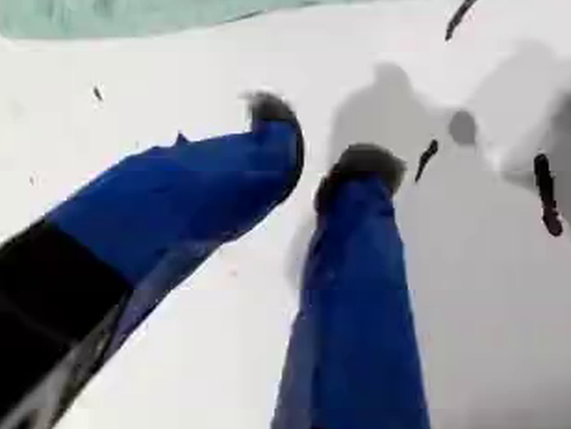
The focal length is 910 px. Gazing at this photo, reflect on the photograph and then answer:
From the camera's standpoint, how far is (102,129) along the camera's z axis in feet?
0.76

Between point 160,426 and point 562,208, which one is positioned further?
point 160,426

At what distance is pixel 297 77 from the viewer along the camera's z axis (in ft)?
0.65

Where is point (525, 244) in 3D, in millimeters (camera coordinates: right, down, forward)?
(47, 6, 174)

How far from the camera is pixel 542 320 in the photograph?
0.17 metres

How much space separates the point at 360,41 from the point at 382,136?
0.02m

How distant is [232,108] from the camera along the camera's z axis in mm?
209

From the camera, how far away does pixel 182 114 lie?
0.22 meters

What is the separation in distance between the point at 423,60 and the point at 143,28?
7.4 cm

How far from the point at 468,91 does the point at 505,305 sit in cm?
4.3

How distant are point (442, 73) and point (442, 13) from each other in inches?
0.45

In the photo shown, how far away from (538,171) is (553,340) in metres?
0.03

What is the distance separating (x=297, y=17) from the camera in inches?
7.78

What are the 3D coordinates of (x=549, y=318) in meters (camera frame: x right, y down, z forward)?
(0.051, 0.020, 0.174)

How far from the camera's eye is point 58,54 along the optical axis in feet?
0.78

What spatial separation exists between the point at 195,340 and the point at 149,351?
1.6cm

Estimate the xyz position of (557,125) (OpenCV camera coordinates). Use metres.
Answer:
(0.051, -0.017, 0.168)

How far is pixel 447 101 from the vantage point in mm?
179

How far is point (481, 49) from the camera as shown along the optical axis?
0.17m
